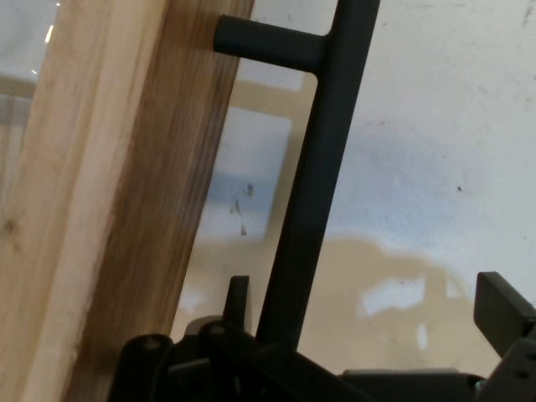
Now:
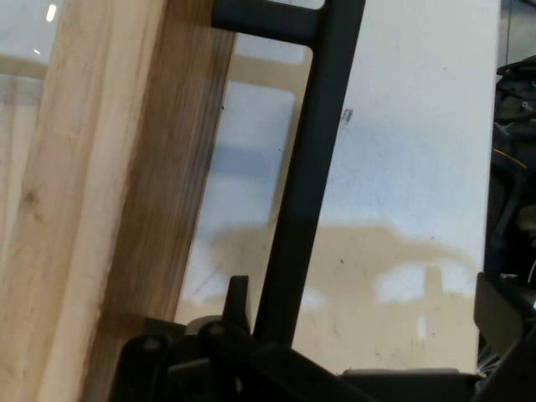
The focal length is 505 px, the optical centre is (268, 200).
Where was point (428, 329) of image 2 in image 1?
out of view
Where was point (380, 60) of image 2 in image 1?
out of view
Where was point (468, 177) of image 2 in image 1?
out of view
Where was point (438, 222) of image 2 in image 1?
out of view
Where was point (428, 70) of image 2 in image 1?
out of view
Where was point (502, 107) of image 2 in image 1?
out of view
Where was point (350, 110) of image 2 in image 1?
out of view
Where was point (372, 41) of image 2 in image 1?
out of view
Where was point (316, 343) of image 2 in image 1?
out of view
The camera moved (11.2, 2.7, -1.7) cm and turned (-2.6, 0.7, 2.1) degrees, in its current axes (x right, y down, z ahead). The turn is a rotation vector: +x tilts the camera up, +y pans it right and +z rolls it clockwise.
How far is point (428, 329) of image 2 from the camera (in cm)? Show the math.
Same point in image 1: out of view, so can't triangulate
Depth ≈ 24.8 cm
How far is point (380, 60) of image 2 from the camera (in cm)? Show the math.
Same point in image 1: out of view, so can't triangulate
Depth ≈ 25.7 cm
